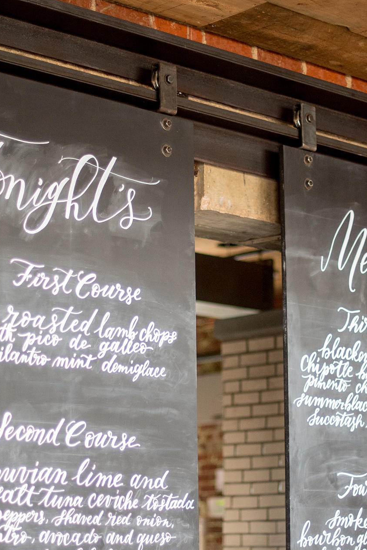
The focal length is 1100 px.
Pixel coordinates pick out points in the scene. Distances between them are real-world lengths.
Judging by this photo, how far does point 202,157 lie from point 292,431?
0.92 metres

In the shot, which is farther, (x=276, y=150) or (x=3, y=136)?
(x=276, y=150)

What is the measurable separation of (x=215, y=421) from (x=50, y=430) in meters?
7.22

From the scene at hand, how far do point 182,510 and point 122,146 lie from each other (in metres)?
1.08

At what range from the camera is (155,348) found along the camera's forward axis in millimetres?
3212

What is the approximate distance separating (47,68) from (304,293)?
1.11 m

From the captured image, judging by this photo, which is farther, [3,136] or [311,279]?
[311,279]

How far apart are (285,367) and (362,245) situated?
0.57 metres

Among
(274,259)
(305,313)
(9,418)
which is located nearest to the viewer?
(9,418)

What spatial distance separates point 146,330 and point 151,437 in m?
0.31

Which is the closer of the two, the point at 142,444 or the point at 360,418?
the point at 142,444

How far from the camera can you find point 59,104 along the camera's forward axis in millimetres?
3152

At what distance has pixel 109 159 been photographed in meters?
3.23

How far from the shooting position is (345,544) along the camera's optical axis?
3549 mm

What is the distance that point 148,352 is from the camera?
3.19m

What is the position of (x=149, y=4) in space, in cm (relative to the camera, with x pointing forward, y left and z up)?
(346, 10, 83)

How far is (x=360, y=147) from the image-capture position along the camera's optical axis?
155 inches

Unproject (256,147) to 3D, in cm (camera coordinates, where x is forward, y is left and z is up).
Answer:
(371, -24, 42)

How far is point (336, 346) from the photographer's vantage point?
3662mm

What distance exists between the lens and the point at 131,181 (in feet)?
10.7

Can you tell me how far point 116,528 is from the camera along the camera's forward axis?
119 inches

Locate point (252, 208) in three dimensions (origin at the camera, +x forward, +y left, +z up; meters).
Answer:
(3.66, -0.23, 0.22)

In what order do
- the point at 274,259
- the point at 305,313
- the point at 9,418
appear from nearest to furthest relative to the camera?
the point at 9,418 < the point at 305,313 < the point at 274,259
